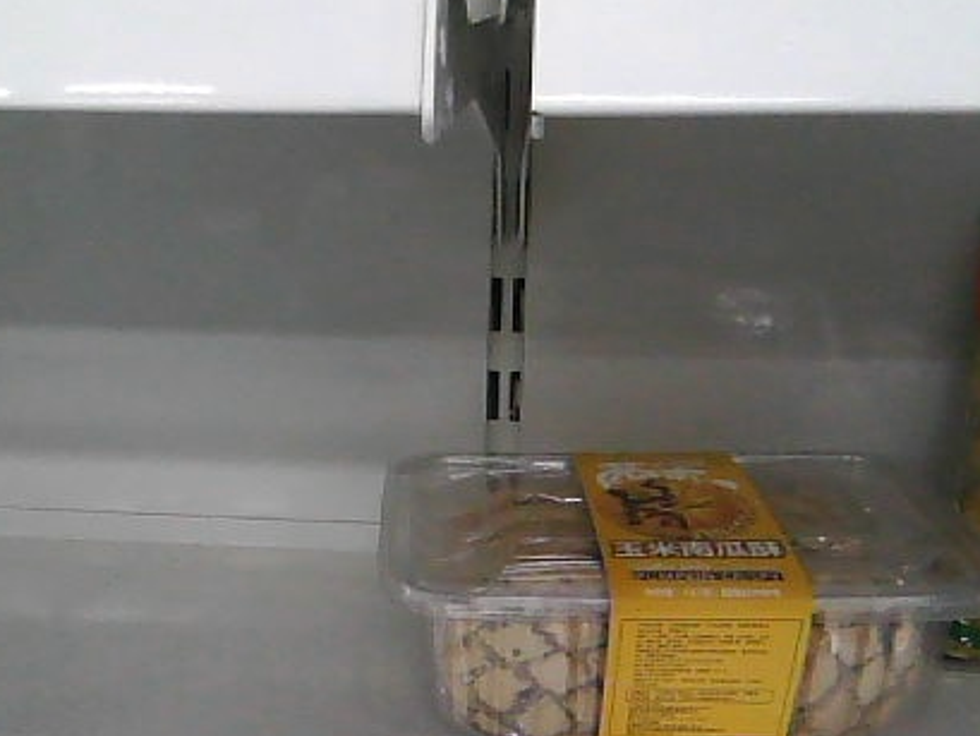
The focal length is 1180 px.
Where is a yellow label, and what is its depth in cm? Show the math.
Position in the image: (679, 605)
Endpoints: (612, 615), (813, 602)
Size in the image = √((813 - 612)² + (615 - 602)²) = 201 px
Physical size ≈ 7.2 cm
Distance = focal length × physical size / size in the image = 1180 × 7.2 / 201 = 42.3 cm
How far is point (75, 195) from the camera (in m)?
0.613
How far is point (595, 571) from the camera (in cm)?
44.6
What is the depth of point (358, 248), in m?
0.606
